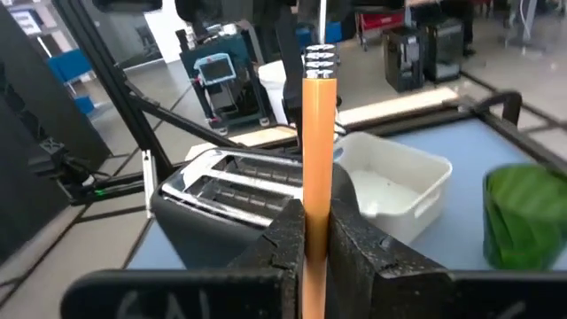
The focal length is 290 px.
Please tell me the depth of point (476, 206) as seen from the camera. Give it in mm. Roughly 424 millimetres.
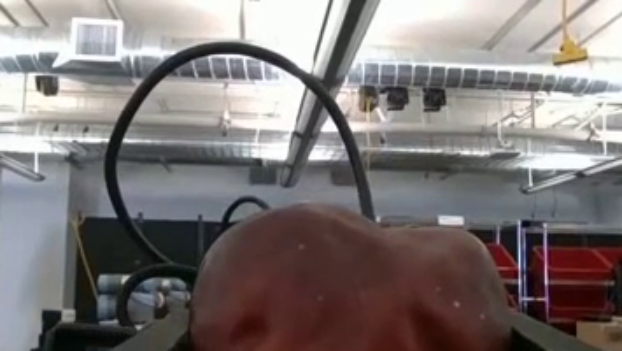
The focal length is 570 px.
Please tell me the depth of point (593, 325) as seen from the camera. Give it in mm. Roughly 2990 millimetres.
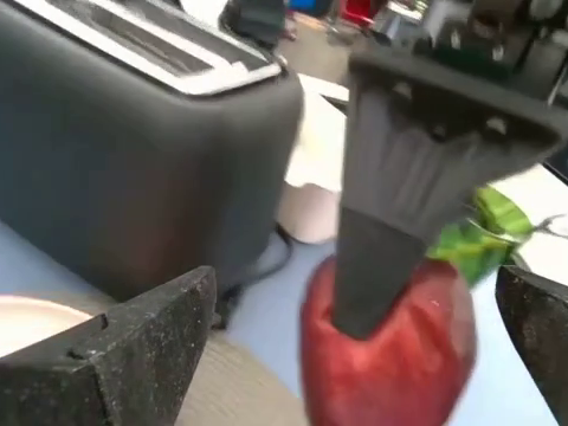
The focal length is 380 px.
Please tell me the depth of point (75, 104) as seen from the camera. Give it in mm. Roughly 207 millimetres.
